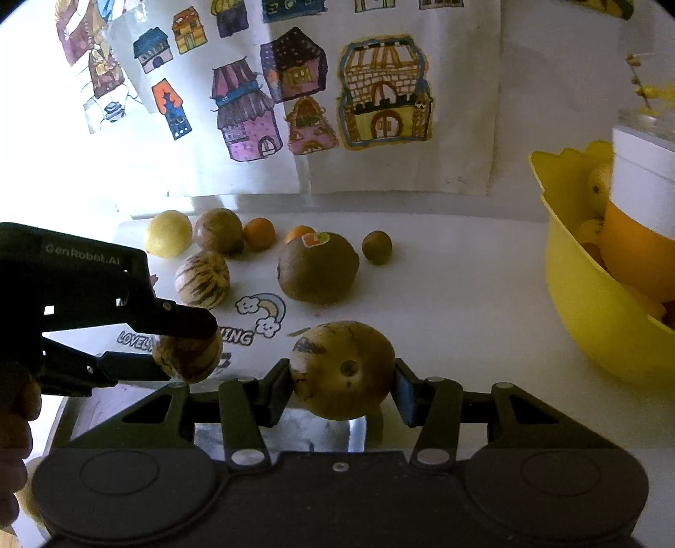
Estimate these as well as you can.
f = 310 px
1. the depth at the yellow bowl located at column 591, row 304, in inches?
5.2 in.
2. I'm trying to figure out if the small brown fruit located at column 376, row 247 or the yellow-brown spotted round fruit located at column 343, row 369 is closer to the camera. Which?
The yellow-brown spotted round fruit.
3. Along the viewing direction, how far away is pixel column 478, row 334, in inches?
8.5 in.
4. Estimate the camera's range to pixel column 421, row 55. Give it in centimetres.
19.5 cm.
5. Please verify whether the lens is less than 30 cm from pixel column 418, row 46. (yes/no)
Yes.
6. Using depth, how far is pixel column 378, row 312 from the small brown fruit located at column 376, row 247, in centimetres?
5.9 cm.
